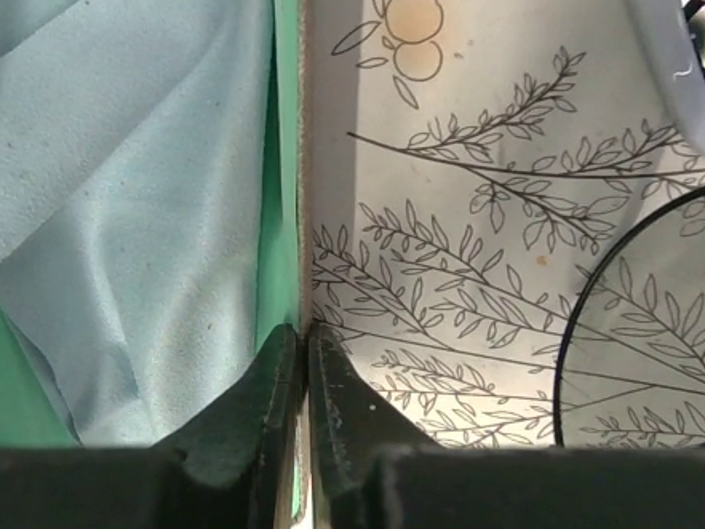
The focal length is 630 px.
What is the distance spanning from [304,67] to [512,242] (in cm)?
5.3

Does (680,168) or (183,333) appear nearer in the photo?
(680,168)

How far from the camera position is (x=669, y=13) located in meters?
0.102

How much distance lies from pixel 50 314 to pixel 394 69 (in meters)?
0.102

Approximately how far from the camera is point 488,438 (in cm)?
15.4

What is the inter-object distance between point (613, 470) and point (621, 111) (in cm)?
9.2

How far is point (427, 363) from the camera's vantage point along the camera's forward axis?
0.486 ft

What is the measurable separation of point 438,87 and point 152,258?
7.3 cm

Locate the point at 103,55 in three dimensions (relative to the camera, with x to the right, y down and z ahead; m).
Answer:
(-0.050, -0.042, 0.122)

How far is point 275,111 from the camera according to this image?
0.416ft

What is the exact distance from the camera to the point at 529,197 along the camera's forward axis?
0.402 ft

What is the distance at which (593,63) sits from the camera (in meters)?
0.108

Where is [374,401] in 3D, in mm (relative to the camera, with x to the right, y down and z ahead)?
(3, 21, 96)

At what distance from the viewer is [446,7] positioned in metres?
0.110

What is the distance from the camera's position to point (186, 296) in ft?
0.470

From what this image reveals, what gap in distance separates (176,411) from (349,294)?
0.055 m

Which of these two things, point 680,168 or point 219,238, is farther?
point 219,238

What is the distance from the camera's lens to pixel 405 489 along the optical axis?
3.6 cm

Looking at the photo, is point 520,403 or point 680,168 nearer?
point 680,168

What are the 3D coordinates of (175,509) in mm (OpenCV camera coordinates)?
(-12, 16, 41)
